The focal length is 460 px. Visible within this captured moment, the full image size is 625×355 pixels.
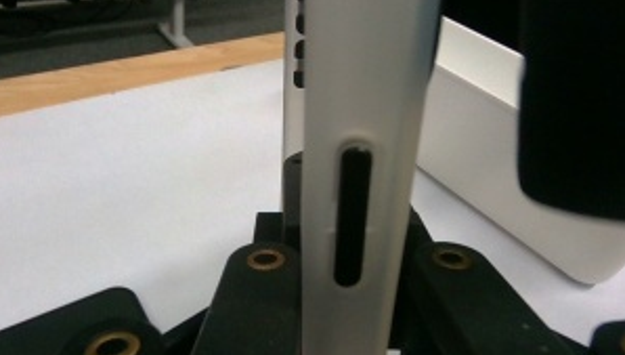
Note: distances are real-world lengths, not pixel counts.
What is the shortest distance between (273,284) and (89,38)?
201.6 cm

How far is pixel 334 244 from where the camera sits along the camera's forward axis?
0.071 metres

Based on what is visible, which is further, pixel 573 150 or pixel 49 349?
pixel 49 349

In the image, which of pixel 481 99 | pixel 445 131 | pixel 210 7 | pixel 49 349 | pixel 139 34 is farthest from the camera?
pixel 210 7

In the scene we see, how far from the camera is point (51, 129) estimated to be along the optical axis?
0.355 m

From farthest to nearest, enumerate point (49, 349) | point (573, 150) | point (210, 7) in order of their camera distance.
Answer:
1. point (210, 7)
2. point (49, 349)
3. point (573, 150)

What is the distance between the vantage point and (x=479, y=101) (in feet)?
1.095

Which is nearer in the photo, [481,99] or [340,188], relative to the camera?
[340,188]

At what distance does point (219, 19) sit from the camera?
215.5cm

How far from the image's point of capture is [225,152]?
37.5 cm

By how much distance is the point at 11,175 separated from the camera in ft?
1.013

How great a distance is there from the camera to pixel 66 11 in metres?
1.908

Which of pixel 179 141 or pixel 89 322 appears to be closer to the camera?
pixel 89 322

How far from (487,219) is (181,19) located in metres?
1.726

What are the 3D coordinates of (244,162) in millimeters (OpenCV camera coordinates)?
(-56, -12, 368)

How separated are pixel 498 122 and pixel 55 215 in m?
0.309

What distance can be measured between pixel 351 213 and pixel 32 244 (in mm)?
271

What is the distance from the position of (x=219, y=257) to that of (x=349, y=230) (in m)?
0.235

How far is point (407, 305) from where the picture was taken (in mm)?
80

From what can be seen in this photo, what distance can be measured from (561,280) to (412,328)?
30.7 cm

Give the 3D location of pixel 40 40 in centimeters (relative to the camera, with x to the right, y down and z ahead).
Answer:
(-105.5, -53.0, 170.2)

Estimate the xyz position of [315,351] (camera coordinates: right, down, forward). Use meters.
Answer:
(0.000, 0.031, 0.081)

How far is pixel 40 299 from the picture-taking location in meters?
0.244
